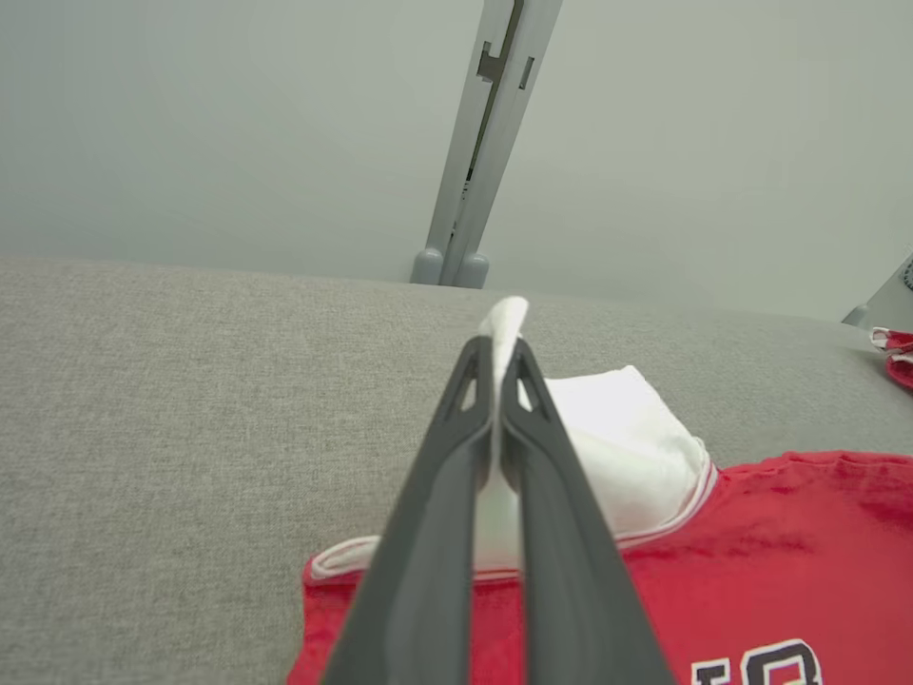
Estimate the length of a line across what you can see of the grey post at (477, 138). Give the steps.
True span: about 7.6 cm
Edges: (453, 132), (511, 148)
Span in the image = sqrt((511 - 453)^2 + (148 - 132)^2) = 60 px
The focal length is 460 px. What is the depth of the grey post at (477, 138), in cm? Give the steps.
Distance from the camera = focal length * true span / span in the image = 460 * 7.6 / 60 = 58.3 cm
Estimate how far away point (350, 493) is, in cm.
19.5
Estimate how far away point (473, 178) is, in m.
0.599
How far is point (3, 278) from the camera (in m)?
0.245
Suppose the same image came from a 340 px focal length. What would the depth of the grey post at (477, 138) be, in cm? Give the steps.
Distance from the camera = focal length * true span / span in the image = 340 * 7.6 / 60 = 43.1 cm
